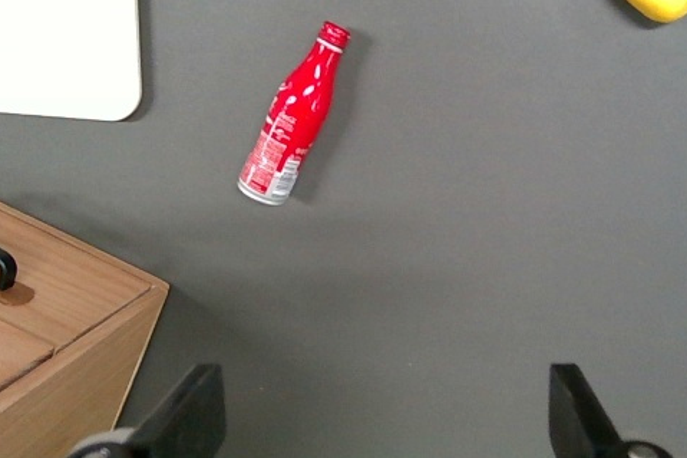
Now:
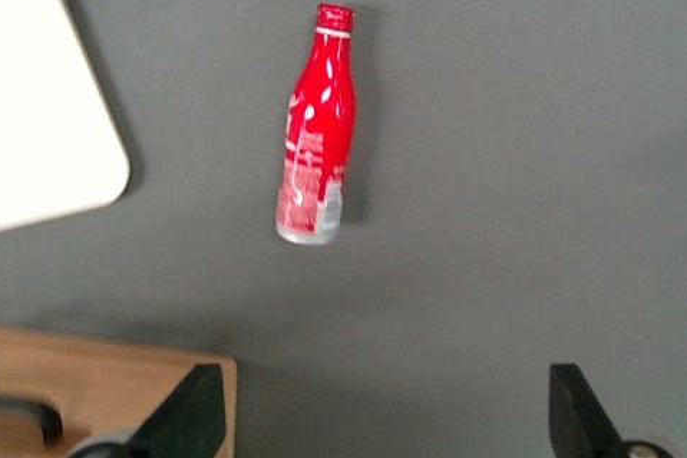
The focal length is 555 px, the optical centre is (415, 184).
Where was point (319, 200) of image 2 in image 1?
[277, 169]
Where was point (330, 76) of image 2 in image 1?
[316, 77]
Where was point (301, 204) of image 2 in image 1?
[263, 168]
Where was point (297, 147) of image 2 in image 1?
[274, 123]
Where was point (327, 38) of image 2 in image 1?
[323, 48]
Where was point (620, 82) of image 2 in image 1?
[542, 154]
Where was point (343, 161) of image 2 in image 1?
[306, 146]
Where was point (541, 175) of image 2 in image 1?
[460, 209]
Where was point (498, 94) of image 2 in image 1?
[444, 133]
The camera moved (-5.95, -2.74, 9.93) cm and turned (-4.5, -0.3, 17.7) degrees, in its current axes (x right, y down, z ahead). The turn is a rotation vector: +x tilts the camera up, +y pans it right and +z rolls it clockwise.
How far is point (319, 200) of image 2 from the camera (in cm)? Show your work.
Same point in image 1: (277, 169)
Lens distortion: small
With the camera's turn undone = (277, 169) rotated by (4.5, 0.3, -17.7) degrees = (275, 168)
Shift in x = 275 - 319 = -44 px
Pixels from centre = 275 - 415 = -140 px
Depth = (focal length * move right - pixels from centre * move ahead) / shift = (555 * (-5.95) - (-140) * 9.93) / (-44) = (-3302.25 - (-1390.2)) / (-44) = -1912.05 / (-44) = 43.5 cm
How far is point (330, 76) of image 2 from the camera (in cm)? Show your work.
Same point in image 1: (316, 77)
Lens distortion: small
With the camera's turn undone = (316, 77) rotated by (4.5, 0.3, -17.7) degrees = (282, 67)
Shift in x = 282 - 330 = -48 px
Pixels from centre = 282 - 415 = -133 px
Depth = (focal length * move right - pixels from centre * move ahead) / shift = (555 * (-5.95) - (-133) * 9.93) / (-48) = (-3302.25 - (-1320.69)) / (-48) = -1981.56 / (-48) = 41.3 cm
